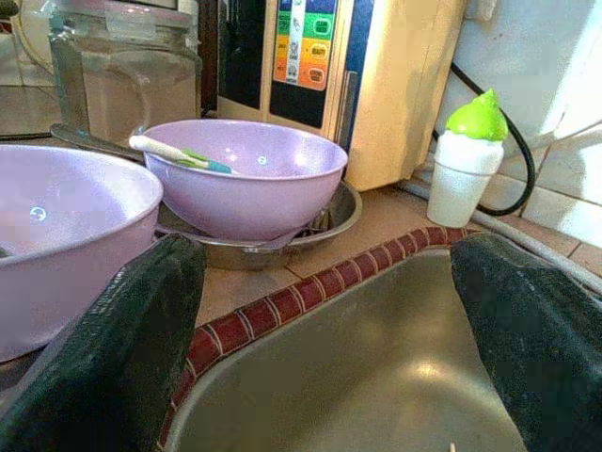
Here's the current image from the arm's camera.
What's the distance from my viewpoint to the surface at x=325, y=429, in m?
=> 0.285 metres
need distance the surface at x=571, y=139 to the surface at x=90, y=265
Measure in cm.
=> 39.1 centimetres
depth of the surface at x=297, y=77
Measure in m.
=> 0.337 metres
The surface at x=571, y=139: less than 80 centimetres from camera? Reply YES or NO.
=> YES
